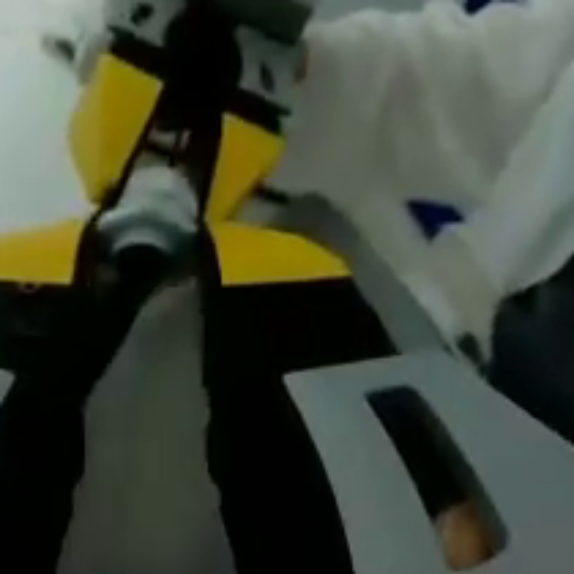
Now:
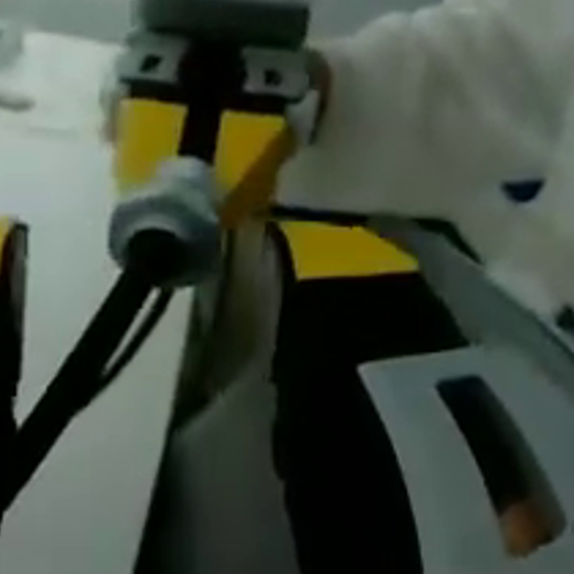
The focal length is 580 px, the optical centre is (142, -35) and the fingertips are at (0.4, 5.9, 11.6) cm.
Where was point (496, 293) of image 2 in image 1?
[417, 309]
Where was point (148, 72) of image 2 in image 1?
[137, 25]
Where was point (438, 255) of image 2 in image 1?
[365, 261]
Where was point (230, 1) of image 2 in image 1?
out of view
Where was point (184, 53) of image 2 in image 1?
[177, 13]
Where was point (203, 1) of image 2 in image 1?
out of view
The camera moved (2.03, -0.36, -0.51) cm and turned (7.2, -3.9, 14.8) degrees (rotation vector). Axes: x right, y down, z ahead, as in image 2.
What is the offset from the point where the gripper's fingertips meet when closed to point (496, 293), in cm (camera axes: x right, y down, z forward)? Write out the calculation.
Match in image 1: (417, 309)
Lens distortion: too large to triangulate
Depth ≈ 19.3 cm
Right of the camera ≈ 15.8 cm
Down from the camera ≈ 14.7 cm
Offset = (right, down, depth) − fingertips = (15.8, 14.7, 19.3) − (0.4, 5.9, 11.6) = (15.4, 8.8, 7.7) cm
Between the fingers? no
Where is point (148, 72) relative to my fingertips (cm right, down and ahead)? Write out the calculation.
Match in image 1: (137, 25)
Lens distortion: small
Corrected for the turn = (137, 25) rotated by (-7.2, 3.9, -14.8) degrees = (202, 94)
Shift in x = 202 − 148 = 54 px
Pixels from centre = 202 − 142 = 60 px
Depth = (focal length × move right − pixels from centre × move ahead) ÷ shift = (580 × 2.03 − 60 × (-0.51)) ÷ 54 = (1177.4 − (-30.6)) ÷ 54 = 1208 ÷ 54 = 22.4 cm
Right of the camera = (x − centre x) × depth ÷ focal length = (148 − 142) × 22.4 ÷ 580 = 0.2 cm
Down from the camera = (y − centre y) × depth ÷ focal length = (72 − (-35)) × 22.4 ÷ 580 = 4.1 cm
Offset = (right, down, depth) − fingertips = (0.2, 4.1, 22.4) − (0.4, 5.9, 11.6) = (-0.2, -1.8, 10.8) cm
Between the fingers? no
